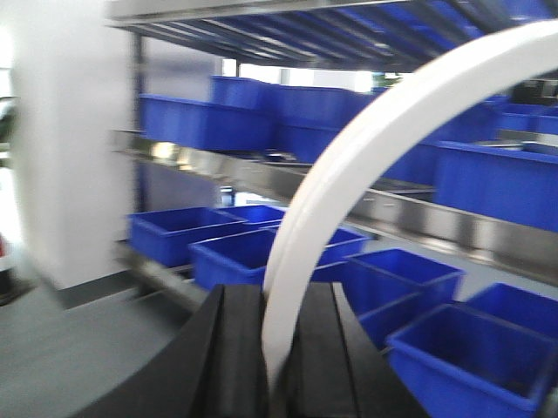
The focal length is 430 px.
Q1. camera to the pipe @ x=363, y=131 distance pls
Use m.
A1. around 0.09 metres

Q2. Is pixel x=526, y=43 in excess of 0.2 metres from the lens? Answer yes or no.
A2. no

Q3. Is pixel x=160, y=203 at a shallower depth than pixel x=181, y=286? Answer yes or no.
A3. no

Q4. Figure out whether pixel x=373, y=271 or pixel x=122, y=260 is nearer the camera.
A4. pixel x=373, y=271

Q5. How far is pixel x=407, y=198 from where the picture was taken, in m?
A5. around 0.93 metres

